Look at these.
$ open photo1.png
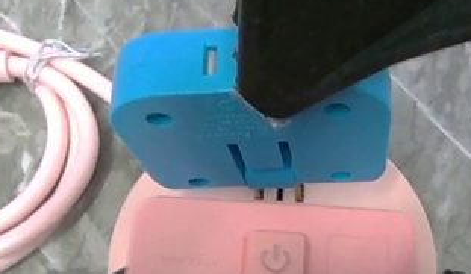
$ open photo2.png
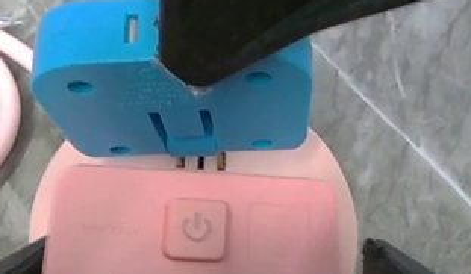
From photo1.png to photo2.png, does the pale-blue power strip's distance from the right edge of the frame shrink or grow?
grow
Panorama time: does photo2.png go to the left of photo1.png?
no
